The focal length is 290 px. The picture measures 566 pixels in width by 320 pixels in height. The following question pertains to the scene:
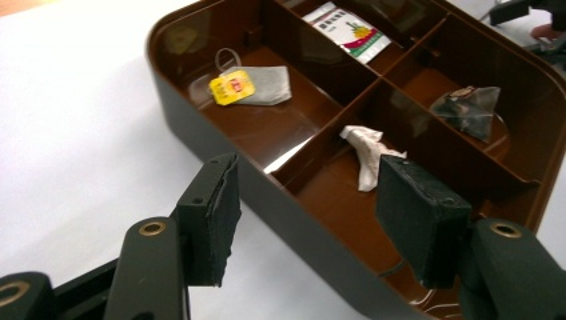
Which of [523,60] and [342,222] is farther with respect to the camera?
[523,60]

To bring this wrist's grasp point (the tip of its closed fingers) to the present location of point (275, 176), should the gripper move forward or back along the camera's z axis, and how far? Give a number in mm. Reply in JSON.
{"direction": "forward", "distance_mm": 62}

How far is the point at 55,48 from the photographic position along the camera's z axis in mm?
236

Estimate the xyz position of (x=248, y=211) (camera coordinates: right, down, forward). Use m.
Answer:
(-0.024, 0.035, 0.200)

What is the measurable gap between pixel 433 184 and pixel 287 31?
211 millimetres

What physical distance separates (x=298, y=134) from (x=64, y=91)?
182 mm

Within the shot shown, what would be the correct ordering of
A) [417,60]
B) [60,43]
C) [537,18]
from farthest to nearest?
[537,18] > [417,60] > [60,43]

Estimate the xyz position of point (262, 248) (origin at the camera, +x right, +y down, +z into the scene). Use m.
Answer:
(-0.014, 0.058, 0.190)

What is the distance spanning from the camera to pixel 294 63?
0.865 ft

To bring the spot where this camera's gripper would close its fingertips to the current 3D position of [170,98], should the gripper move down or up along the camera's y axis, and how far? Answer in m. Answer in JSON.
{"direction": "up", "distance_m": 0.045}

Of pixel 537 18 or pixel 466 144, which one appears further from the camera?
pixel 537 18

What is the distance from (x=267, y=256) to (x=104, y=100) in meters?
0.17

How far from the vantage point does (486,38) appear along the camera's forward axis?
0.838 feet

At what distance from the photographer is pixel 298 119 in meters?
0.24

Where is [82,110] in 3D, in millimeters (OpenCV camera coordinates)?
(-150, -38, 214)

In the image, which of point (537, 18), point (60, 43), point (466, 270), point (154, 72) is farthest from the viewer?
point (537, 18)

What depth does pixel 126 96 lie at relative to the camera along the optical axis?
0.23 metres

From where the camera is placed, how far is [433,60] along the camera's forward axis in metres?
0.29

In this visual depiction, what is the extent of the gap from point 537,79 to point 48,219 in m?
0.38

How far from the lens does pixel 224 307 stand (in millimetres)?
170

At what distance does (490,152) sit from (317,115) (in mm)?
163

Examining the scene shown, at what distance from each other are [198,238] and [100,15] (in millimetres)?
285

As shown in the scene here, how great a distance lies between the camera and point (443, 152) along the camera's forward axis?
0.21m

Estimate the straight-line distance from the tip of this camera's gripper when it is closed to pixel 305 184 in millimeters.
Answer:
100

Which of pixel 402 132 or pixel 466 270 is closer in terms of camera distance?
pixel 466 270

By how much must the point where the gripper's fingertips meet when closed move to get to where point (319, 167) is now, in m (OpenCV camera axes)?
(0.018, -0.002, 0.107)

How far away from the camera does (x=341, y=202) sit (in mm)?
211
